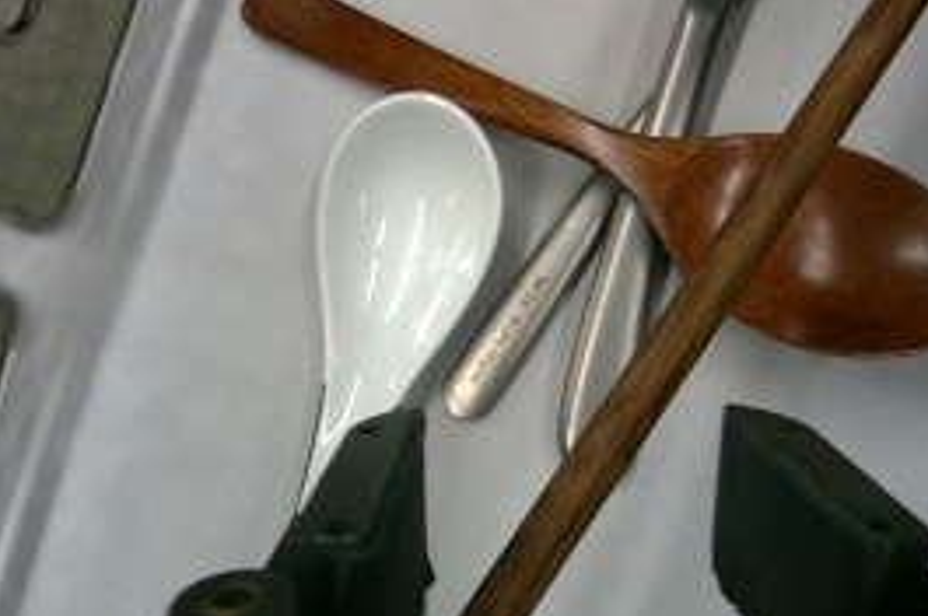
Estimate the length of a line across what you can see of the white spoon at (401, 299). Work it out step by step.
Physical size ≈ 3.3 cm
Endpoints: (324, 295), (468, 303)
Size in the image = √((468 - 324)² + (303 - 295)²) = 144 px
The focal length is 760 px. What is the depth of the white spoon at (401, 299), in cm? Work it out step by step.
Depth = focal length × physical size / size in the image = 760 × 3.3 / 144 = 17.4 cm
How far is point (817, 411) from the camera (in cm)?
17.5
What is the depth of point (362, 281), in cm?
17.4
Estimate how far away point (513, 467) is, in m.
0.18
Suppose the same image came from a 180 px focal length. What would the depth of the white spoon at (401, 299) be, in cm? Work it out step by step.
Depth = focal length × physical size / size in the image = 180 × 3.3 / 144 = 4.1 cm
